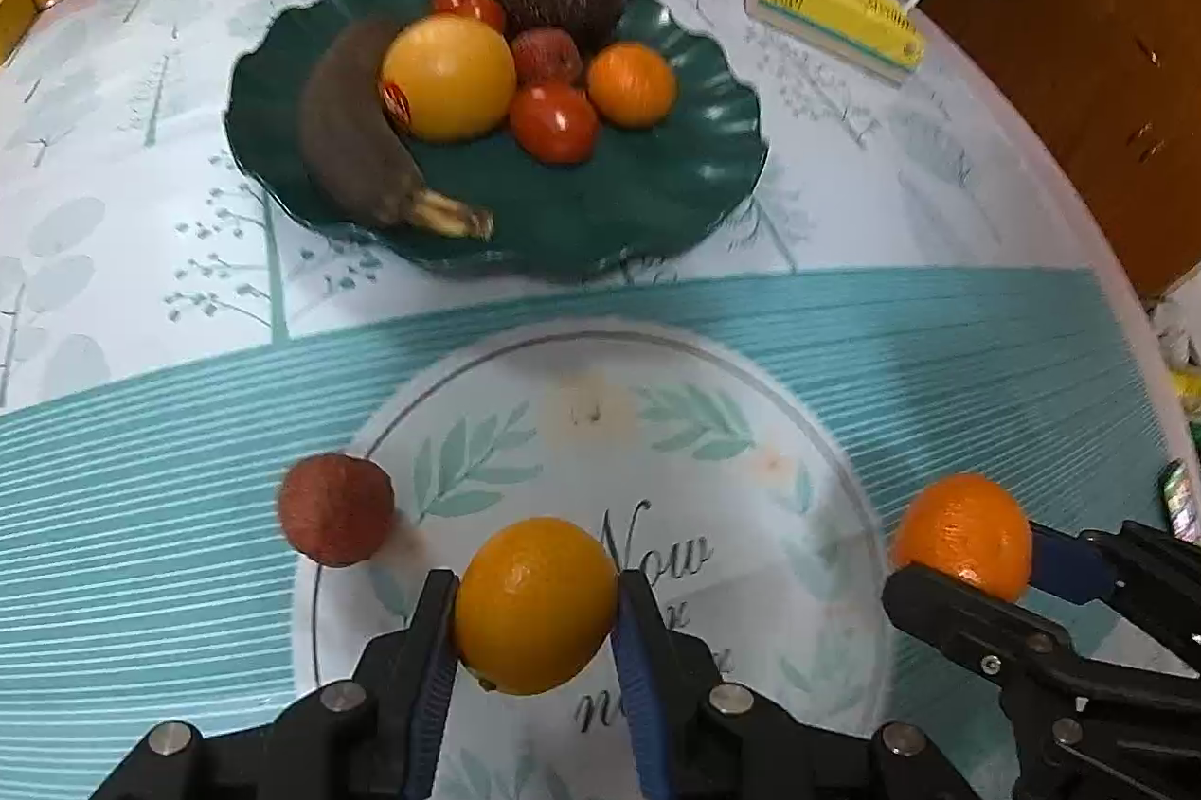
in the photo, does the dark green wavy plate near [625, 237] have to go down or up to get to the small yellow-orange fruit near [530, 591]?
Down.

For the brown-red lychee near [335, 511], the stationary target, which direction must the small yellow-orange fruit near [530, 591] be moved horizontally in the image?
Left.

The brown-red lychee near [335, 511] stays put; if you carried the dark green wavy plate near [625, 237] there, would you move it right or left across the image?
Left.

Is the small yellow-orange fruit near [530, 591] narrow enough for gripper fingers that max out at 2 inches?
Yes.

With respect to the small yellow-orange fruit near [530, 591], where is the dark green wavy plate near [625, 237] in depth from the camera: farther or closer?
Farther.

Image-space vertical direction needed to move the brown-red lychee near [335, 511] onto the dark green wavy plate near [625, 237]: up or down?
Up.

